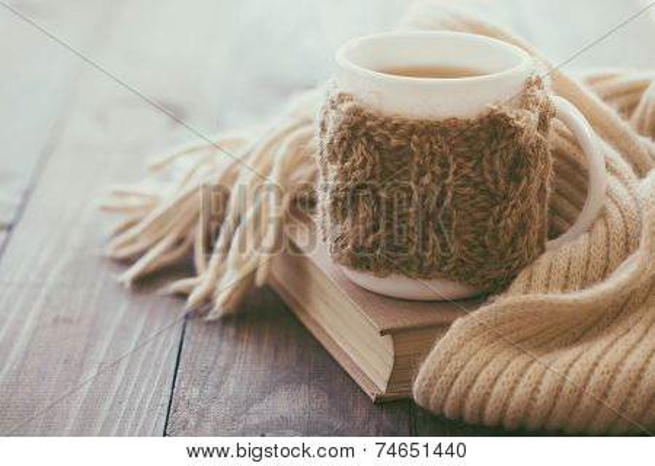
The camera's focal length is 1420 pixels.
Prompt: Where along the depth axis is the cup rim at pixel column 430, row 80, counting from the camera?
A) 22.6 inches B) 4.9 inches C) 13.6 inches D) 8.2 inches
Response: A

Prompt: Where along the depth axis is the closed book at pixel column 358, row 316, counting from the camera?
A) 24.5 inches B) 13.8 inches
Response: A

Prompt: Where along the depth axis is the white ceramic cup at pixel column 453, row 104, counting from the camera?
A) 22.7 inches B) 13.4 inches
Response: A

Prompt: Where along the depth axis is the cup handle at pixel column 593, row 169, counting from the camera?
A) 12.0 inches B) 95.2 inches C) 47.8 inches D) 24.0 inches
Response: D

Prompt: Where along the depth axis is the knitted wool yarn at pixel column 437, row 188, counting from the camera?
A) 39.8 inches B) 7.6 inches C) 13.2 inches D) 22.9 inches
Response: D

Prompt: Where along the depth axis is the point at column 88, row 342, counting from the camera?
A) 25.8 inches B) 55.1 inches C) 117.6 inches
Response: A

